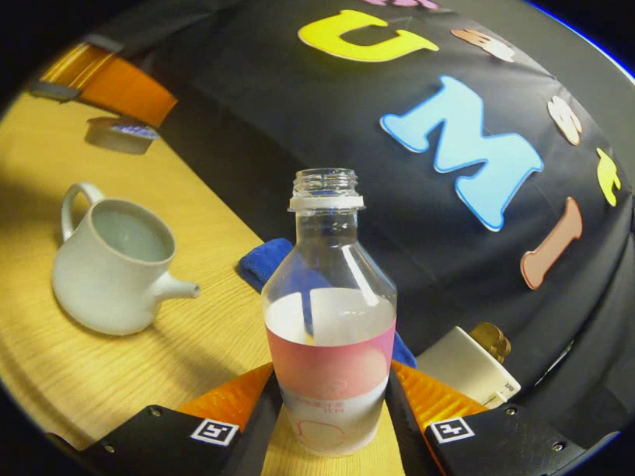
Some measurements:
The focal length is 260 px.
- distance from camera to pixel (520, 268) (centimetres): 45.2
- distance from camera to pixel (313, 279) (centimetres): 8.9
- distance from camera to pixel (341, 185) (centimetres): 9.5
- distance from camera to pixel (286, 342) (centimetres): 8.4
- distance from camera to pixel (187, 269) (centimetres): 25.9
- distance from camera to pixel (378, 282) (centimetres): 9.3
